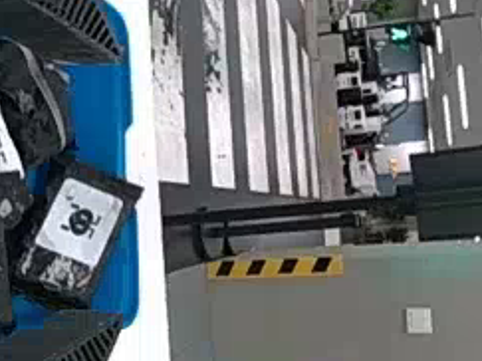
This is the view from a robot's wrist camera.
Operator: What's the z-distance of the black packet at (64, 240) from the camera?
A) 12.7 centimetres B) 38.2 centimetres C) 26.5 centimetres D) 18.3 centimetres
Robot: B
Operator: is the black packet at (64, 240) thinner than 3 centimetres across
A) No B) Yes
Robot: A
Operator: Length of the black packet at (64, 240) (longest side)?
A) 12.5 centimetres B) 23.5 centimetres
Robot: A
